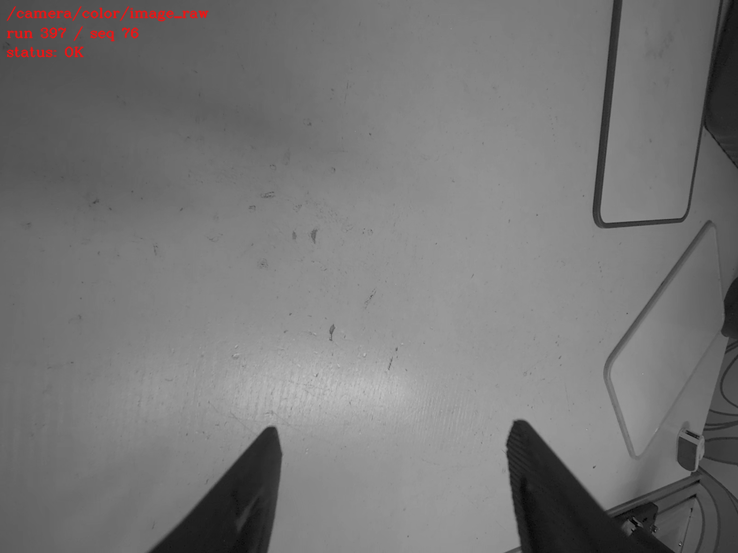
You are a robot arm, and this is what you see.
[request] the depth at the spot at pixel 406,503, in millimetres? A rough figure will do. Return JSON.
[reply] {"estimate_mm": 273}
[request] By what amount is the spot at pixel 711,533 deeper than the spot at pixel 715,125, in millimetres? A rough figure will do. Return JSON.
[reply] {"estimate_mm": 205}
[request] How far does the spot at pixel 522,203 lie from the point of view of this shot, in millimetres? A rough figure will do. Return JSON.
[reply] {"estimate_mm": 272}
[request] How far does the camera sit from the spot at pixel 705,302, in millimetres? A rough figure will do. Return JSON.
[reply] {"estimate_mm": 473}
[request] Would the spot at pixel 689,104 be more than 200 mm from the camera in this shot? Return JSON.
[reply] {"estimate": true}
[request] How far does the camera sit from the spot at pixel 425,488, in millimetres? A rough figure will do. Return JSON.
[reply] {"estimate_mm": 279}
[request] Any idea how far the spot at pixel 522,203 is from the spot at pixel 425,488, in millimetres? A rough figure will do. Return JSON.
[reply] {"estimate_mm": 257}
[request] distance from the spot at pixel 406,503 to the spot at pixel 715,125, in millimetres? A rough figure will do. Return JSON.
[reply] {"estimate_mm": 563}
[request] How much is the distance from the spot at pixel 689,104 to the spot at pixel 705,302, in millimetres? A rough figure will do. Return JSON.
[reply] {"estimate_mm": 305}
